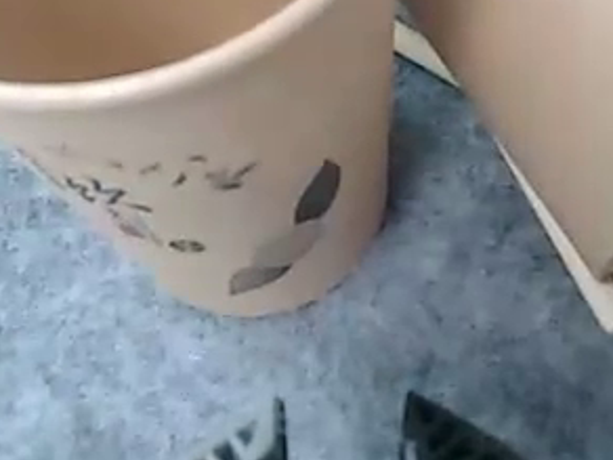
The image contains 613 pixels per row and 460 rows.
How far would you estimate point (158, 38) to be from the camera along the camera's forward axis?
0.175m

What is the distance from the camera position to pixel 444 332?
164 millimetres

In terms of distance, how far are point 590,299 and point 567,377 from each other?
0.014 m

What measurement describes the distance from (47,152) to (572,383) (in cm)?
9.3

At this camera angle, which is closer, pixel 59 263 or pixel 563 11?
pixel 563 11

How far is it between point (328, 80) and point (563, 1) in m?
0.036

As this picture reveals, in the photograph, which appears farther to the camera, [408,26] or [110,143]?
[408,26]

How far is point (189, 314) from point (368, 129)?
2.23 inches

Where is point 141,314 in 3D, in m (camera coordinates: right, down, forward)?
(-0.030, 0.015, 0.175)

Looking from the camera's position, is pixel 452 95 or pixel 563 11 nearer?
pixel 563 11

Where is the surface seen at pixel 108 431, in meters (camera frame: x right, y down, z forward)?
(-0.034, 0.035, 0.167)

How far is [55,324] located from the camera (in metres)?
0.177

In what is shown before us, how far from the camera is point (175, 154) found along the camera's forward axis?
111mm

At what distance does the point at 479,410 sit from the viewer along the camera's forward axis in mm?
157

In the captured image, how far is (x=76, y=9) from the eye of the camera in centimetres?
15.9

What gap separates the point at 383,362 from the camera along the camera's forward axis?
0.537ft

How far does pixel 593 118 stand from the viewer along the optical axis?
12.4cm
